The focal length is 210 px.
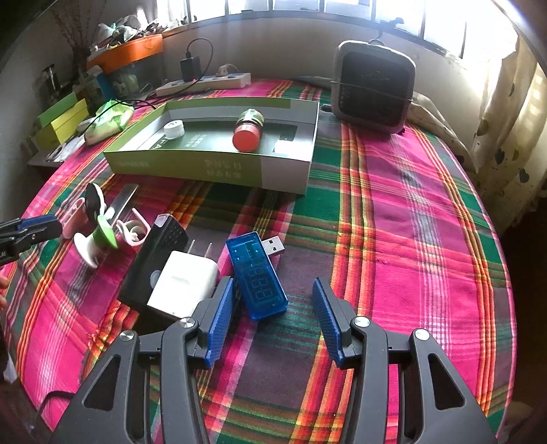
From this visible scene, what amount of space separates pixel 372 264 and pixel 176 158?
184mm

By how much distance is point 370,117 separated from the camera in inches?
9.57

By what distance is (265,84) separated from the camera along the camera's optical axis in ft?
1.371

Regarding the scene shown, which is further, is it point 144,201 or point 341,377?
point 144,201

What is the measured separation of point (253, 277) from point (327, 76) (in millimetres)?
569

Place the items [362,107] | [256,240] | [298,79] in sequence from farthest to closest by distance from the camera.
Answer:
[298,79] → [362,107] → [256,240]

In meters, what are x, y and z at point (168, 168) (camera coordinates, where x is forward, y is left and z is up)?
(0.182, 0.101, 0.060)

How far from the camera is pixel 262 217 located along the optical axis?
0.526 ft

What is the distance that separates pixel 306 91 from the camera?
1.246ft

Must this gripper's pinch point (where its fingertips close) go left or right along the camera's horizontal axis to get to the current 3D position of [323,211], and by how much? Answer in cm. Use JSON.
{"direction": "right", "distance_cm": 4.0}

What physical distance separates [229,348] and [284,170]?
130mm

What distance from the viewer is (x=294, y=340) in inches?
4.20

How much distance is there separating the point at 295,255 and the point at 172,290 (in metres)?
0.082

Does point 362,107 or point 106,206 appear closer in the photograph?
point 106,206

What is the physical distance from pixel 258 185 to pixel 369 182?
0.108 m

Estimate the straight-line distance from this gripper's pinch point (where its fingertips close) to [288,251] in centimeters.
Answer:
2.7

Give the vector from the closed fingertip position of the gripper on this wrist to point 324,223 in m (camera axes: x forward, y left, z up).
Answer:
(0.027, -0.039, 0.041)

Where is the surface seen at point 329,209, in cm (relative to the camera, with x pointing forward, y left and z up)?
(16.5, -4.6, 1.6)

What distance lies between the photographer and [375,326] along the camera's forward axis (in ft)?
0.234

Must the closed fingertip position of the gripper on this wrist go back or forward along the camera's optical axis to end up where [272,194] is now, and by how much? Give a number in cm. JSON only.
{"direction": "forward", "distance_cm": 4.7}

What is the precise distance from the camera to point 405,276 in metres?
0.127

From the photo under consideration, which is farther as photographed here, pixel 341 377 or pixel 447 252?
pixel 447 252

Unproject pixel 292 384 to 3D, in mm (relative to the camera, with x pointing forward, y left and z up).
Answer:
(91, -11, -83)

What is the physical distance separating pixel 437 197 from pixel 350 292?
0.535 ft

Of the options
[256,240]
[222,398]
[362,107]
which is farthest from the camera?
[362,107]

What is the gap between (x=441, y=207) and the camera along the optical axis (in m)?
0.169

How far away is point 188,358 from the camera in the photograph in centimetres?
6.2
